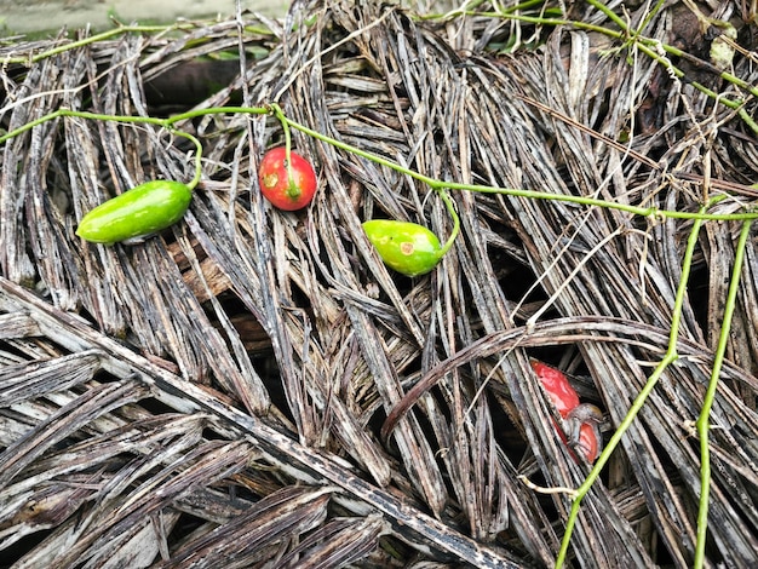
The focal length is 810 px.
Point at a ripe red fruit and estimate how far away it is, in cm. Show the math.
Pixel: (572, 411)
Edges: (535, 360), (597, 454)
Size in the image = √((597 - 535)² + (454 - 360)²) = 113 px
Actual size ≈ 4.6 cm
Depth = focal length · actual size / size in the image = 810 · 4.6 / 113 = 33.0 cm
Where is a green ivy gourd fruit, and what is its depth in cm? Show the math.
Pixel: (136, 212)
Edges: (76, 234), (191, 191)
Size in the image = √((191 - 76)² + (234 - 191)²) = 123 px
Actual size ≈ 5.4 cm
Depth = focal length · actual size / size in the image = 810 · 5.4 / 123 = 35.6 cm
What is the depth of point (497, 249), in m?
0.37
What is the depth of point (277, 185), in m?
0.36
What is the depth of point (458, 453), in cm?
32.4
